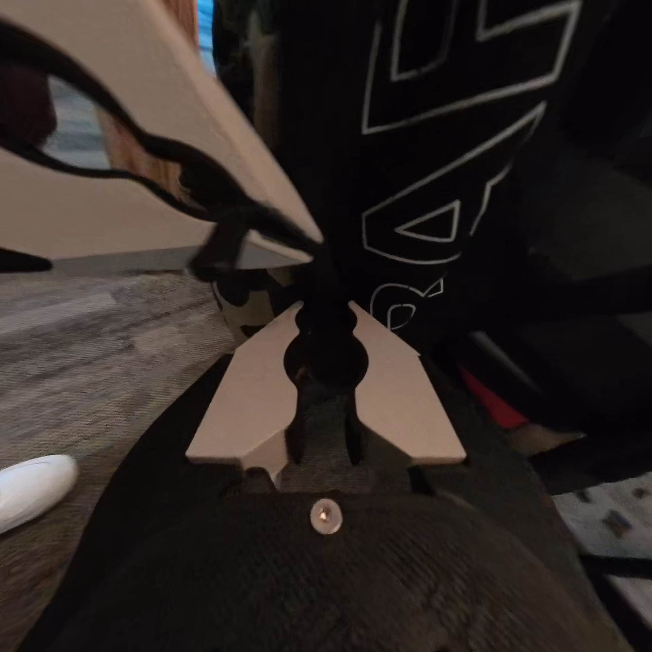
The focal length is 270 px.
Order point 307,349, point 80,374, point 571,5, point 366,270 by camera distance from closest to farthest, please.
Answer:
point 571,5 → point 366,270 → point 307,349 → point 80,374

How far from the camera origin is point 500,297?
273mm

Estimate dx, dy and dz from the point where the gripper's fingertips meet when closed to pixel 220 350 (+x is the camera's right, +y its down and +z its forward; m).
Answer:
(-0.304, 0.087, 0.638)

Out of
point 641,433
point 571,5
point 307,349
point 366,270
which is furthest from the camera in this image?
point 641,433

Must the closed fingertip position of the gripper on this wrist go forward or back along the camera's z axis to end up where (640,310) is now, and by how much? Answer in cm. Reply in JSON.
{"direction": "forward", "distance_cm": 6.4}

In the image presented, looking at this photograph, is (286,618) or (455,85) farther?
(455,85)

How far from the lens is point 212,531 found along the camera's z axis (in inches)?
1.87

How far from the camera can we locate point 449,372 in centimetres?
37.9

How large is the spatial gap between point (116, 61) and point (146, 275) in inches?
38.00

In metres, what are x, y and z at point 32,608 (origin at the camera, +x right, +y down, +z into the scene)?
(-0.470, 0.453, 0.438)

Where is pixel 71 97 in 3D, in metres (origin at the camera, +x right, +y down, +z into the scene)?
(-1.280, -1.147, 1.374)

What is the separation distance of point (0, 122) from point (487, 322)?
349 millimetres

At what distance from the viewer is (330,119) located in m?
0.09

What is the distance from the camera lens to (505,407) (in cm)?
49.2

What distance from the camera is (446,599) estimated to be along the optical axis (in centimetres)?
4.1

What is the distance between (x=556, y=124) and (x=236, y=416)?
11.86 inches

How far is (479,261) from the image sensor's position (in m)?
0.20

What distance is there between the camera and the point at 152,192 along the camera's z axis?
0.06 meters

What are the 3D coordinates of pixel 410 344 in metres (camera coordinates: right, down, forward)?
(0.055, 0.012, 0.176)

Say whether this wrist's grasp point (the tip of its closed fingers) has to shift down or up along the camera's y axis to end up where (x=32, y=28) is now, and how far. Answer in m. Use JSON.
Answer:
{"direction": "up", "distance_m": 0.038}

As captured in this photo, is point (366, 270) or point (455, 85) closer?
point (455, 85)

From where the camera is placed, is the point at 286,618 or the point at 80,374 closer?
the point at 286,618

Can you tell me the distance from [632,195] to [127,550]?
1.090 ft

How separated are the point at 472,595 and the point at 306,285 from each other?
0.357 feet

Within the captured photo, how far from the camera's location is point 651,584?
1.532 feet

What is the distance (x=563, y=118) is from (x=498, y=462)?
276 mm

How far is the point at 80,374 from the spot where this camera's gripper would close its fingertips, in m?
0.78
